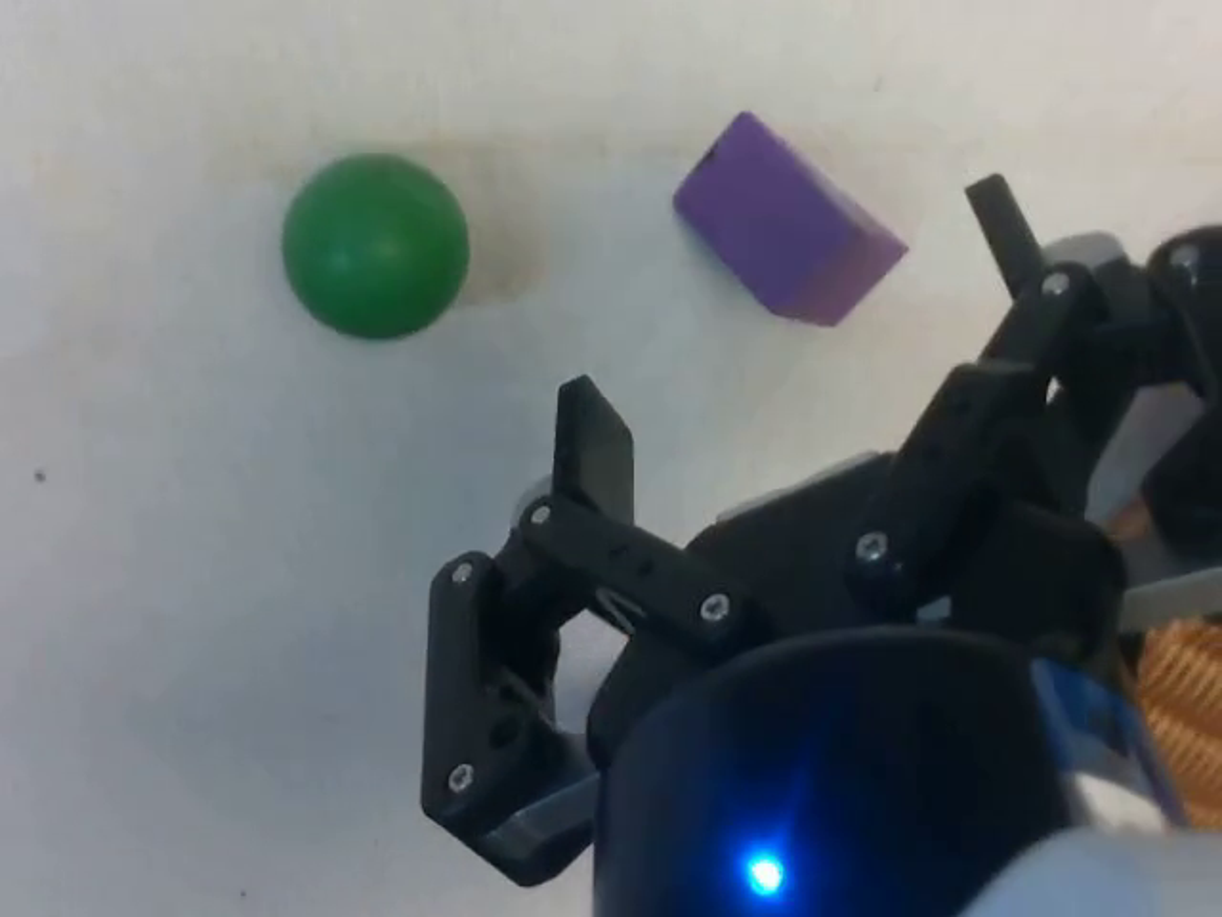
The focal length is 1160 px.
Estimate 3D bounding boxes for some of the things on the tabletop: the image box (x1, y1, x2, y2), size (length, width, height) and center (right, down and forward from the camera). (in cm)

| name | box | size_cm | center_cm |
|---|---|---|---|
| green ball | [283, 155, 470, 338] | [4.0, 3.7, 4.1] | [-5.5, -5.4, 28.0] |
| purple block | [674, 113, 907, 325] | [5.3, 3.0, 3.3] | [4.5, -5.5, 28.6] |

